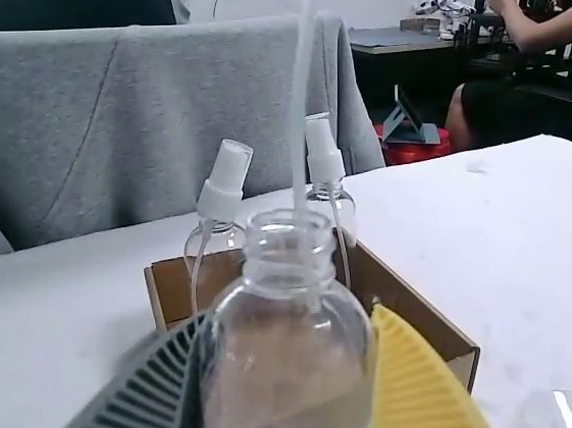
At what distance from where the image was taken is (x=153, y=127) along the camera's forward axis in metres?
0.435

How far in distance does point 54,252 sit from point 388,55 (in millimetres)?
1448

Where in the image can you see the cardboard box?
[162, 292]

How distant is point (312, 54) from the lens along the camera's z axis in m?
0.495

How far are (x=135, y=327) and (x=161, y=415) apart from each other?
259 mm

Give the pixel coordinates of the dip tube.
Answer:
[300, 135]

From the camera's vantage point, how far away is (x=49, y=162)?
41.1 cm

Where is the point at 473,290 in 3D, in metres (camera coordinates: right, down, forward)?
(0.144, 0.059, 0.358)

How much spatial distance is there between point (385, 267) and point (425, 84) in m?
1.559

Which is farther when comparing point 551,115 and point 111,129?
point 551,115

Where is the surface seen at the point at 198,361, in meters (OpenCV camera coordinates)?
(-0.020, 0.034, 0.105)

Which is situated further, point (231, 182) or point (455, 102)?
point (455, 102)

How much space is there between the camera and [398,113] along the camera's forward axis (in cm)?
146.2

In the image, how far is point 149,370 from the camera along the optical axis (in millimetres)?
96

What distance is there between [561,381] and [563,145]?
468 mm

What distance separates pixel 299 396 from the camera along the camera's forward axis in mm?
100

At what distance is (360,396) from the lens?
0.101 m

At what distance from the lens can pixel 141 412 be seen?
0.277 ft

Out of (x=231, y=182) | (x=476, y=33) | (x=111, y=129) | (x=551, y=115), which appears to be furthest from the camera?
(x=476, y=33)
